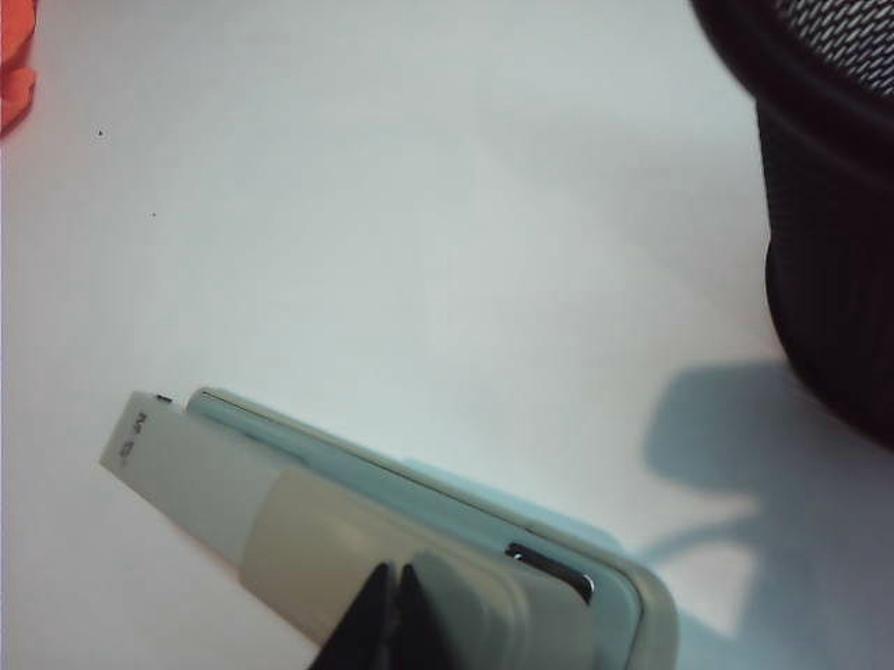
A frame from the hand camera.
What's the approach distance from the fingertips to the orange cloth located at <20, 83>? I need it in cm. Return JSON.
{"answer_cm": 34.9}
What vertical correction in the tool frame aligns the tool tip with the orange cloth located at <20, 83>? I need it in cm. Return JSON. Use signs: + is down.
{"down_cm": -0.8}
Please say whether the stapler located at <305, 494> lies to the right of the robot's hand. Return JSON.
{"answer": false}
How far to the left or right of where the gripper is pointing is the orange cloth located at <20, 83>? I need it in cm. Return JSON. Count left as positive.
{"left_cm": 26.8}
